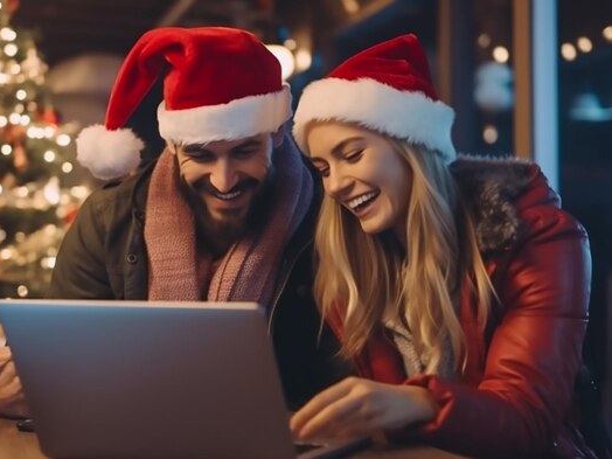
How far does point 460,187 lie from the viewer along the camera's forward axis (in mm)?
1895

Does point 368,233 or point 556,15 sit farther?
point 556,15

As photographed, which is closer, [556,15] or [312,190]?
[312,190]

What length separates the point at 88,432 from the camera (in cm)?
136

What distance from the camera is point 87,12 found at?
7288 millimetres

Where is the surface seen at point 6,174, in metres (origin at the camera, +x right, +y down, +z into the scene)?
(-1.38, -0.25, 5.03)

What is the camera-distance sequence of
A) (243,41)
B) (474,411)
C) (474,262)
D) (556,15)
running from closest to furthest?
(474,411)
(474,262)
(243,41)
(556,15)

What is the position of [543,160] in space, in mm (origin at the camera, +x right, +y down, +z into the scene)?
(880, -255, 4077)

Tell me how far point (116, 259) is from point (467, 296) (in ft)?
2.44

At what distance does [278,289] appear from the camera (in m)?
2.12

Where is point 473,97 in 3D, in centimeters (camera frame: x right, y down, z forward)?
(74, -59, 488)

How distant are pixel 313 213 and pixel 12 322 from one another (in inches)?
38.6

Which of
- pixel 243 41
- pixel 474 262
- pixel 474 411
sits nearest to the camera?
pixel 474 411

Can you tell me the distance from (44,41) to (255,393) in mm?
6640

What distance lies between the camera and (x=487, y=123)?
4.78 meters

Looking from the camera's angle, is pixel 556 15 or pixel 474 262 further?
pixel 556 15

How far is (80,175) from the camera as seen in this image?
21.8 feet

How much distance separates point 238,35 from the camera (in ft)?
7.02

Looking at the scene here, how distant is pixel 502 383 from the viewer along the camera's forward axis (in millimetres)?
1587

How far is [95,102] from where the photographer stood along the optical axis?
7313 millimetres

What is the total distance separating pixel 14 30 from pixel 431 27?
199 centimetres

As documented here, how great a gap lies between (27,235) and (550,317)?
3.73 m

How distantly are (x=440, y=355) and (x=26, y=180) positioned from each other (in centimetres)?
363
